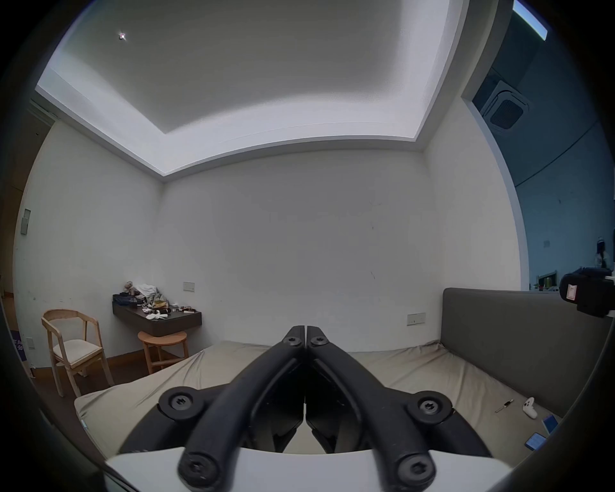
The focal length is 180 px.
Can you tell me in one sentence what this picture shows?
A black two-fingered gripper points into a bedroom with a beige-covered bed, plain white walls and a small cluttered desk in the corner.
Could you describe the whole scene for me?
This is a wide, fisheye-style view of a bedroom, with a black gripper in the foreground over a bed covered in a beige sheet. A grey headboard stands on the right, with a few small items lying on the bed near it, while a wooden chair, a stool and a cluttered dark wall-mounted surface are on the left. The walls are white, and the recessed ceiling is lit around its edges.
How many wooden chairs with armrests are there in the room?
There is one wooden chair with armrests.
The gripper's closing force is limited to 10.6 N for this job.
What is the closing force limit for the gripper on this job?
10.6 N
How far off is the dark wall shelf at <159, 319> from whoever took this picture? I need it in meters. Digits only.
1.10
